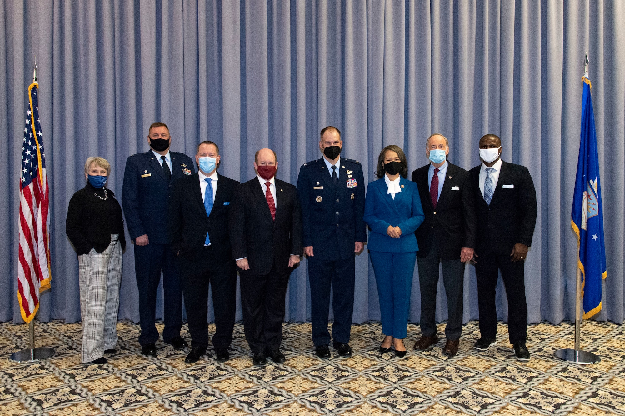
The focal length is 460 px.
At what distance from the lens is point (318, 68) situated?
4680 millimetres

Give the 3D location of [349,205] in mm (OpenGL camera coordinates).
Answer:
(291, 22, -3645)

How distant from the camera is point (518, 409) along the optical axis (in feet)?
9.00

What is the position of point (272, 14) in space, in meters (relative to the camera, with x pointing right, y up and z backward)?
(-0.41, 1.98, -4.74)

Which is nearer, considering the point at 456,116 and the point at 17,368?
the point at 17,368

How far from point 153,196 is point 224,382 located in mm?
1580

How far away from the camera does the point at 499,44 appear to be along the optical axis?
4.65m

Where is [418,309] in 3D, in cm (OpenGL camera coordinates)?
(106, -102, -464)

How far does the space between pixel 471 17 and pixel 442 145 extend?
184 centimetres

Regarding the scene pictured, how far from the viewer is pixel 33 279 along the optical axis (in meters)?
3.82

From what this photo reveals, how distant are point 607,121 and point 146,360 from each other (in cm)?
491

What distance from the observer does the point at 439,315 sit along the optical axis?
4.68 meters

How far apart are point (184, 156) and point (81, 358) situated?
1.81 metres

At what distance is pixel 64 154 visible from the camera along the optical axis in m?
4.81

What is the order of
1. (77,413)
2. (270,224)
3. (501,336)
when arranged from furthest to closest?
(501,336) → (270,224) → (77,413)

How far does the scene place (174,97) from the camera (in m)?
4.70

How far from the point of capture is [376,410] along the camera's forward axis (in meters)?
2.74

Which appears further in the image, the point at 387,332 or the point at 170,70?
the point at 170,70

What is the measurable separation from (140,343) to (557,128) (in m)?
4.33

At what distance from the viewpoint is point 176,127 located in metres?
4.70

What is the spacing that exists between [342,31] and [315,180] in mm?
1957

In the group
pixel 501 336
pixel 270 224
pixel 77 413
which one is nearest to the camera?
pixel 77 413
